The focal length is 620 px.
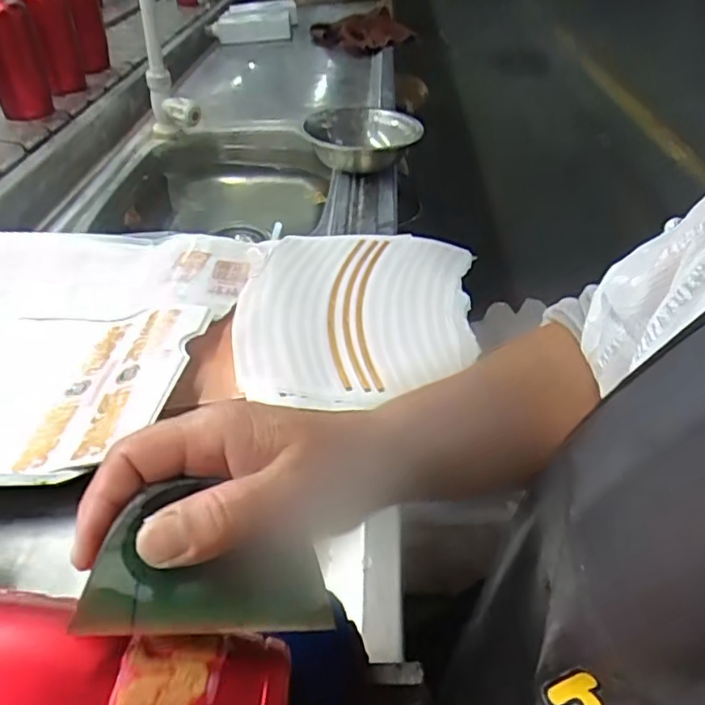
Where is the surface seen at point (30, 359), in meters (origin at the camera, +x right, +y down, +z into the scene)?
(-0.300, 0.006, 0.574)

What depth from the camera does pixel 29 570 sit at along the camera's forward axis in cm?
42.7

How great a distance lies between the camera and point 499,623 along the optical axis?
29.6 centimetres

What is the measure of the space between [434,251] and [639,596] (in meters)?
0.480

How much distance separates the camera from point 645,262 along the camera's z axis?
0.302 meters

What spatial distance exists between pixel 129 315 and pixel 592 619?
0.486 m

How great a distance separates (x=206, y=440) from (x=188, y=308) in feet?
1.117

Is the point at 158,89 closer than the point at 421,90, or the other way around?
the point at 158,89

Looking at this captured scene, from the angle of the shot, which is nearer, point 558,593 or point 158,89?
point 558,593

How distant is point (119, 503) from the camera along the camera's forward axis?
22.6 cm

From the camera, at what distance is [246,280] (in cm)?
60.5

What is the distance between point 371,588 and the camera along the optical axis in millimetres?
358

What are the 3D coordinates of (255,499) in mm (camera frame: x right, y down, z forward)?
(-34, 52, 219)

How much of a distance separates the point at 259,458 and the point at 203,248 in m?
0.439

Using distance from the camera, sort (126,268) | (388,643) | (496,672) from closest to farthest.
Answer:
1. (496,672)
2. (388,643)
3. (126,268)

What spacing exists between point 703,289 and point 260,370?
330mm

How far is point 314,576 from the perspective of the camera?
0.240 metres

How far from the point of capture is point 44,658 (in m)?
0.215

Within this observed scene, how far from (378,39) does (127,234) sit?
2.914ft

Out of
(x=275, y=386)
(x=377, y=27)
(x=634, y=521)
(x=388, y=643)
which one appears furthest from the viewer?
(x=377, y=27)

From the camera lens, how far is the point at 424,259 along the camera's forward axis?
621mm

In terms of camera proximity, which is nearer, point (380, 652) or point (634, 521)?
point (634, 521)

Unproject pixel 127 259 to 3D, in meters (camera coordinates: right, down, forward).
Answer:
(-0.234, -0.096, 0.642)
